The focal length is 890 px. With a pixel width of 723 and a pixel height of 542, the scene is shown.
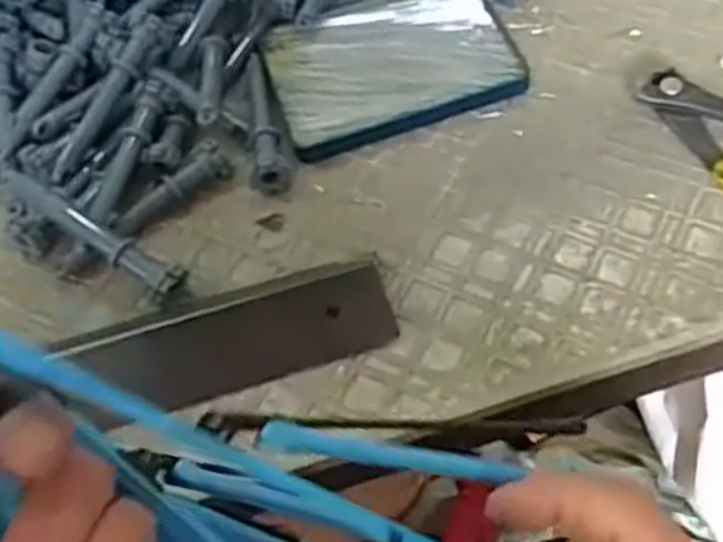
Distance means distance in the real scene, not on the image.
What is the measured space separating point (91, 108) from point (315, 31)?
0.415ft

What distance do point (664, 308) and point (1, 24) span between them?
0.372 m

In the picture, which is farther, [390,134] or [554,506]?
[390,134]

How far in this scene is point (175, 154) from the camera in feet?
1.468

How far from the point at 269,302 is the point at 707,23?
0.281m

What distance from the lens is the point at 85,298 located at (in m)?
0.425

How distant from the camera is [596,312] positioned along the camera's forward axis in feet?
1.245

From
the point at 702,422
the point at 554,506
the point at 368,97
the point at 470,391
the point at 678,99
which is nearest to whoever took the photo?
the point at 554,506

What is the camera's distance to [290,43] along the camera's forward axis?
1.617 ft

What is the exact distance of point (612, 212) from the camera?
40.8 cm

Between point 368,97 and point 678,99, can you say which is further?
point 368,97

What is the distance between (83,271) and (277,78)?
0.139m

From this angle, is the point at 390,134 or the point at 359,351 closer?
the point at 359,351

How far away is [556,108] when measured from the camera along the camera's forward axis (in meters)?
0.445

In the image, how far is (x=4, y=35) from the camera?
1.556 ft

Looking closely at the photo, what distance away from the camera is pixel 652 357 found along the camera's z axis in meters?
0.367

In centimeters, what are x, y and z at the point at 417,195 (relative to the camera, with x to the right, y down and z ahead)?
(2.8, -3.7, 43.1)

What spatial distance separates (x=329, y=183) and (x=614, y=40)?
175mm

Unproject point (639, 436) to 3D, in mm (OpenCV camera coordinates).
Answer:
(281, 165, 894)

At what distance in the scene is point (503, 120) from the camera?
0.446 meters

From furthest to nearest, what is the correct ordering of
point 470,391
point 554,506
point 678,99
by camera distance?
1. point 678,99
2. point 470,391
3. point 554,506

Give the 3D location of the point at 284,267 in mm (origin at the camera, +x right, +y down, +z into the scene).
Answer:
(-35, -3, 424)

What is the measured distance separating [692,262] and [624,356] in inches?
2.24
